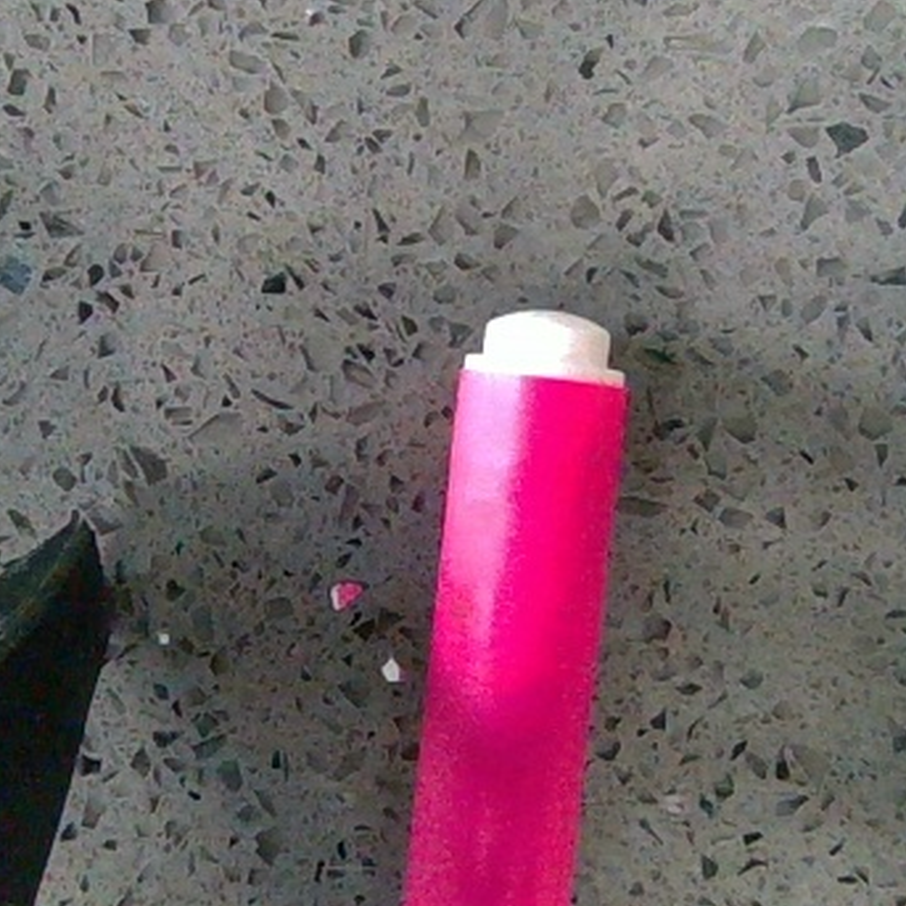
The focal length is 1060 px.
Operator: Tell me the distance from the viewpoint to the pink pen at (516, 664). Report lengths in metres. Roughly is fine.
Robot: 0.09
